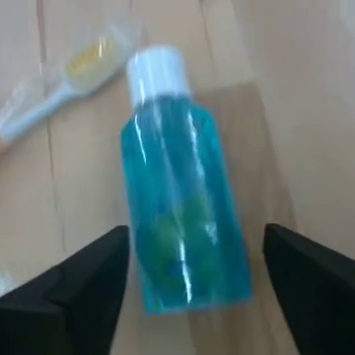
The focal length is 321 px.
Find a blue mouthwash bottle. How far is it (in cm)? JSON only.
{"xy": [184, 222], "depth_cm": 9.5}
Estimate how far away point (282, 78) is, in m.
0.133
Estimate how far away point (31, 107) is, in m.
0.140
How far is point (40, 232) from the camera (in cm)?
12.5
